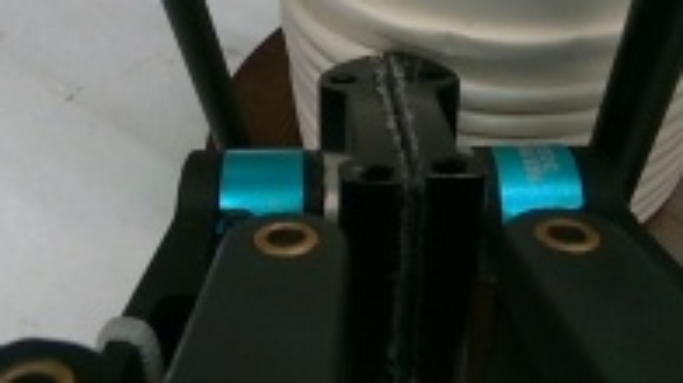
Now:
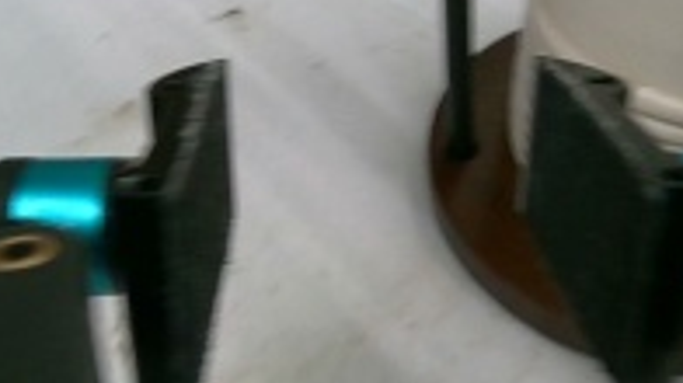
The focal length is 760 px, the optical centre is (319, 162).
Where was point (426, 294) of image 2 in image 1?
hidden
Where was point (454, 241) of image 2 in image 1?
hidden
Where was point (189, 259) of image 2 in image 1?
on the gripper
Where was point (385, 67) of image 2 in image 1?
[153, 86]
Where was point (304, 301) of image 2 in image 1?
out of view
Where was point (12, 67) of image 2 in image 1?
out of view
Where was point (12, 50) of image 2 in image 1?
out of view
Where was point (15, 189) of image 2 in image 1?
on the gripper
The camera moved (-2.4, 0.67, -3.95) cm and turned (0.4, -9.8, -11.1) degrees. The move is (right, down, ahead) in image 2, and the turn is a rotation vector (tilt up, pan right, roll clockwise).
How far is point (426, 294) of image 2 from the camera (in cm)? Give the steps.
In image 1: hidden, so can't triangulate
Estimated depth ≈ 17.6 cm
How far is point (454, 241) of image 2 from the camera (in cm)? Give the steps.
In image 1: hidden, so can't triangulate
Estimated depth ≈ 17.6 cm
